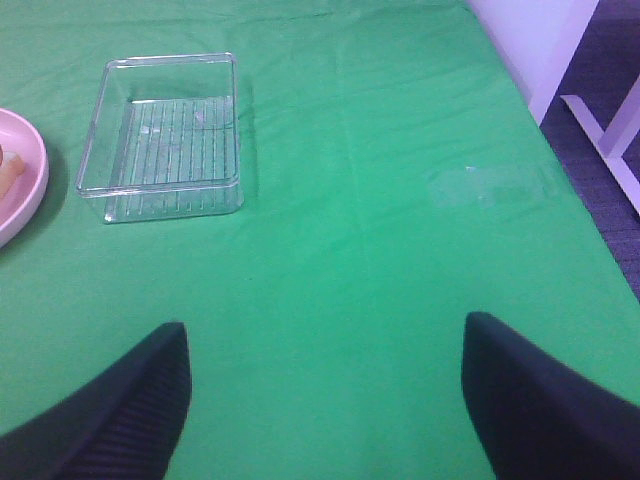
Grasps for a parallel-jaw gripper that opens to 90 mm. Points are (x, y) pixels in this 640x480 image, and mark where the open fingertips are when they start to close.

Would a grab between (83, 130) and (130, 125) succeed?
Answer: Yes

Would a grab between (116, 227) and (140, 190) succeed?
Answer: Yes

